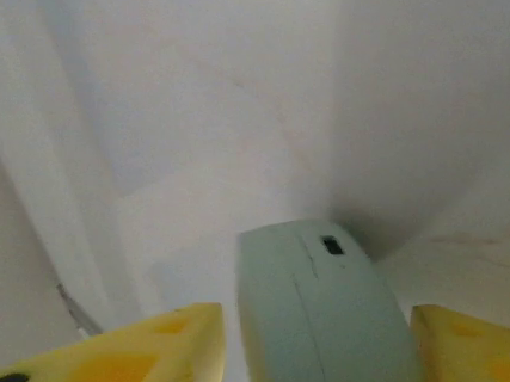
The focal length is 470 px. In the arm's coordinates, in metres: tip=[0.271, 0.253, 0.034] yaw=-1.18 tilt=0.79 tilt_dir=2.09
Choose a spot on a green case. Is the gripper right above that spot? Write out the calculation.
Green case: pixel (331, 351)
Where the gripper would land: (385, 271)
Error right in the picture ≈ 0.012 m, after correcting for the viewing angle (in raw pixels, the point is left of the landing spot)
Error up in the picture ≈ 0.014 m, after correcting for the viewing angle (in raw pixels, the point is below the landing spot)
Picture right, in the arm's axes = (cos(yaw), sin(yaw)) = (cos(-1.18), sin(-1.18)) = (0.381, -0.925)
Picture up, in the arm's axes = (-sin(yaw), cos(yaw)) = (0.925, 0.381)
Move = error right * picture right + error up * picture up = 0.012 * (0.381, -0.925) + 0.014 * (0.925, 0.381) = (0.018, -0.006) m
Goal = tip + move = (0.271, 0.253) + (0.018, -0.006) = (0.289, 0.247) m
Distance to move = sqrt(0.018^2 + (-0.006)^2) = 0.019 m
Lined up (within 0.02 m)? 0.019 < 0.02, so yes
